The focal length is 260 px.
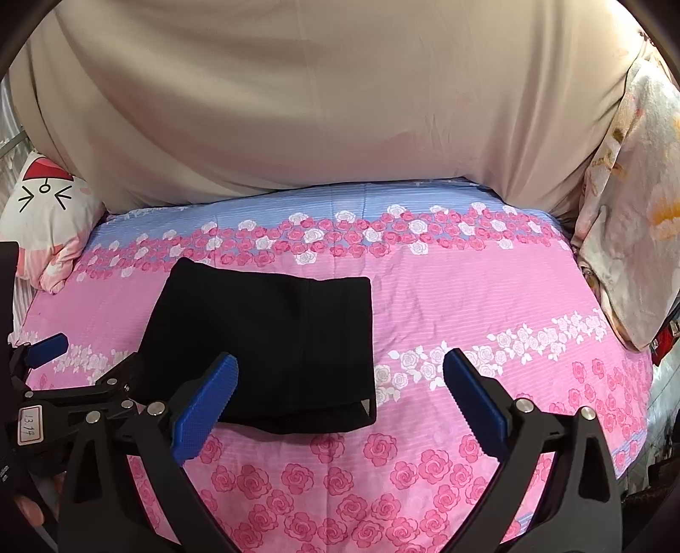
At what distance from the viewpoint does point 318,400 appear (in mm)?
213

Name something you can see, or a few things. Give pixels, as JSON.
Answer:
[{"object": "floral pillow", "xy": [633, 204]}]

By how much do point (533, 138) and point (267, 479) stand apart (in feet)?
2.18

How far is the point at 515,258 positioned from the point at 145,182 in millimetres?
793

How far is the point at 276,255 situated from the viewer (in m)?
0.42

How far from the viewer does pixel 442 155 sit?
1.384 feet

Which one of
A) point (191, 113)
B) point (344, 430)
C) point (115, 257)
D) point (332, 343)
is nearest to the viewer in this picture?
point (344, 430)

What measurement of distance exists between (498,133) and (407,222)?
26.0 centimetres

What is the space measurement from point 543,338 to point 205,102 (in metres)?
0.61

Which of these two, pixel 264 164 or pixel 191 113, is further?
pixel 264 164

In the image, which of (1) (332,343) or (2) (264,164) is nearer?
(1) (332,343)

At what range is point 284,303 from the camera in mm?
283

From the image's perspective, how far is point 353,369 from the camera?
229 mm

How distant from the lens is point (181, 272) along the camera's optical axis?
32.1 cm

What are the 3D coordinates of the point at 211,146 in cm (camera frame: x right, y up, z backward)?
(-22.3, 22.9, -38.3)

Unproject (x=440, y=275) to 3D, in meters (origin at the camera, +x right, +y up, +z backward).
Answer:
(0.156, 0.002, -0.380)

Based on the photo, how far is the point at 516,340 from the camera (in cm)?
29.3

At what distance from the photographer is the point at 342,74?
0.943 feet
